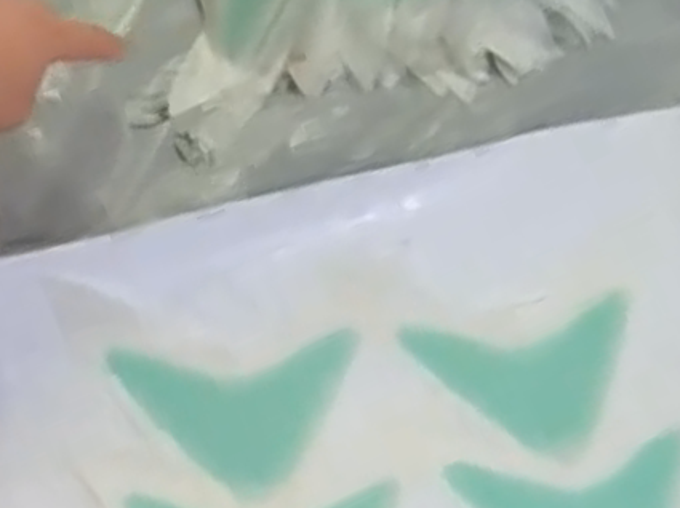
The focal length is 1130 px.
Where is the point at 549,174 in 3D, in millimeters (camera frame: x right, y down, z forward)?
(111, -43, 613)

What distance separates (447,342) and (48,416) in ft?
0.649

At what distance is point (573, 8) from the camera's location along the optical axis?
0.669 meters

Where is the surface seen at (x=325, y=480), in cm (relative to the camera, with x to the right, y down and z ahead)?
(-0.7, 10.5, 53.8)

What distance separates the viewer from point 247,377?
0.553 m

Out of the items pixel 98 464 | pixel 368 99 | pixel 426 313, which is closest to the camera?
pixel 98 464

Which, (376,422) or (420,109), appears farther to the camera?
(420,109)

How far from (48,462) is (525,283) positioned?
0.255m

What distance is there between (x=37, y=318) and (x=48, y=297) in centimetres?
1.1

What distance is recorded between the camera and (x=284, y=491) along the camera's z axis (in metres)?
0.534

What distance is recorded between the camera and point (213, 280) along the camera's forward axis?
0.552 metres

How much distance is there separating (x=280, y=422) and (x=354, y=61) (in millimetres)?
218

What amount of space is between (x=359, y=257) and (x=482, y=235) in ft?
0.224

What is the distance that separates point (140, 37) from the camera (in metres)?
0.637

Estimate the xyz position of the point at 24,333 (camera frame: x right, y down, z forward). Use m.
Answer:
(-0.149, 0.038, 0.526)

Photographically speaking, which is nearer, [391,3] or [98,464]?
[98,464]

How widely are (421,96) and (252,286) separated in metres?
0.168

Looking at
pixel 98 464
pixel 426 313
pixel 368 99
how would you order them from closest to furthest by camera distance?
pixel 98 464 < pixel 426 313 < pixel 368 99

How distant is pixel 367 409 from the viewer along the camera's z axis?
55.4 centimetres

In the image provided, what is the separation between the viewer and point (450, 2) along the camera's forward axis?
65.7cm

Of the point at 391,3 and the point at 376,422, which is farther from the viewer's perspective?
the point at 391,3

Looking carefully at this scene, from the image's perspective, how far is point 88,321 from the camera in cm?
53.7

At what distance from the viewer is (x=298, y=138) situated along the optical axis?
1.990 feet
